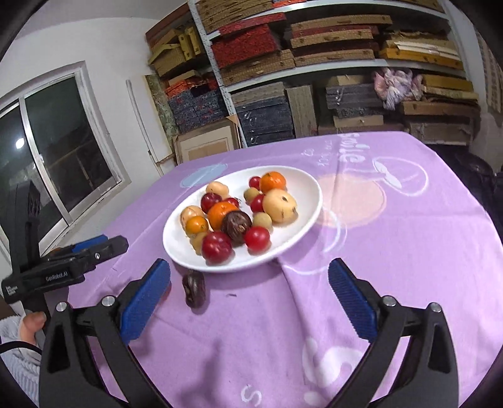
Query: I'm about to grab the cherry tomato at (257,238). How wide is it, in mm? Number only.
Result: 31
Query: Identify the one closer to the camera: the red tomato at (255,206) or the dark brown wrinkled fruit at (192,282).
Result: dark brown wrinkled fruit
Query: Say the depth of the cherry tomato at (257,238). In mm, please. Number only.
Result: 229
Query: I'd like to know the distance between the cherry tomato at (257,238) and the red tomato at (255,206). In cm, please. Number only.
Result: 7.3
